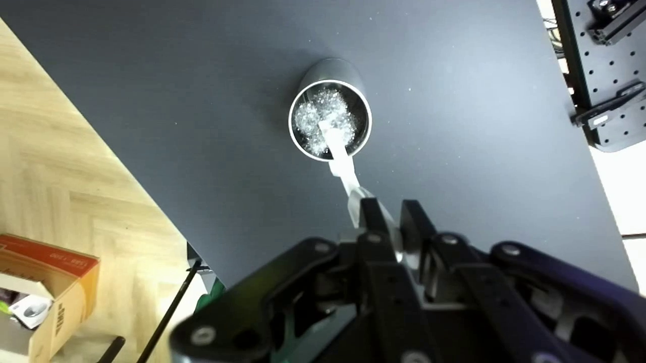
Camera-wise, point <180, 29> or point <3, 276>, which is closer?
Point <180, 29>
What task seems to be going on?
Stirring or scooping the cup's contents
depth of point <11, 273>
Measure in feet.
4.5 ft
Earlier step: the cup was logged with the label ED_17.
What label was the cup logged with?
The cup was logged with the label ED_17.
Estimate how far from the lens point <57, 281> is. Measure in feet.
4.6 ft
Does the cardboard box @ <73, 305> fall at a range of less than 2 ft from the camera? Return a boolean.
False
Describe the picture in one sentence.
A black gripper holds a white plastic utensil whose end is in a small round cup of shiny, clear-looking material on a dark grey table.
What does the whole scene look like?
A dark grey tabletop fills most of the view, with a round cup of shiny material near the top centre and a black gripper at the bottom holding a white utensil in it. An open orange and brown cardboard box sits on a light wood-patterned floor at the lower left. A perforated panel with black fittings is at the upper right.
